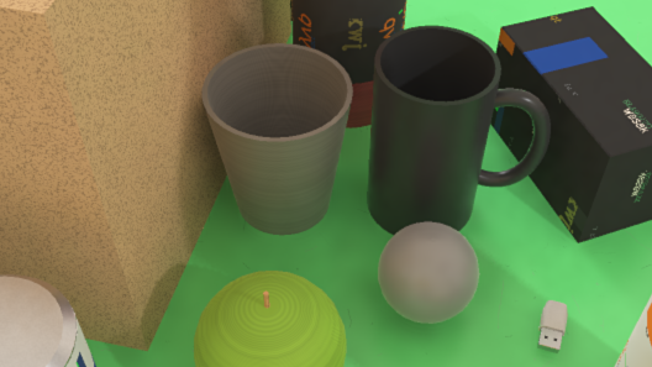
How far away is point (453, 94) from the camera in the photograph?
0.498 meters

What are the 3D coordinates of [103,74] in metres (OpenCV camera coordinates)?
(-0.092, -0.045, 0.343)

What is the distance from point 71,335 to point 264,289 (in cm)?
10.3

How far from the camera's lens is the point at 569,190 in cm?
49.7

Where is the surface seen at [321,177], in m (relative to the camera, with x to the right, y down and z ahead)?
(-0.002, -0.004, 0.475)

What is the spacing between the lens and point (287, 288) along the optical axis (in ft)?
1.299

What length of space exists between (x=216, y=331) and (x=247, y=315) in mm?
17

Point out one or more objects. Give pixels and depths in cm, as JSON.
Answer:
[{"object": "mug", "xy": [438, 136], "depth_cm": 43.9}, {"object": "USB stick", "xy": [552, 326], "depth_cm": 45.1}, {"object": "ball", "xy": [429, 272], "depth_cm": 42.5}, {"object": "box", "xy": [597, 122], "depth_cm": 46.6}]

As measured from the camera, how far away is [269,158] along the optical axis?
0.445 m

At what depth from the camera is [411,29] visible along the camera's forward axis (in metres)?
0.468

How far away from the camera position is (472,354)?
44.9 centimetres

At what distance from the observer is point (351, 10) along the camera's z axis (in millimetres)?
505

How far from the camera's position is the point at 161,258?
44.8 cm
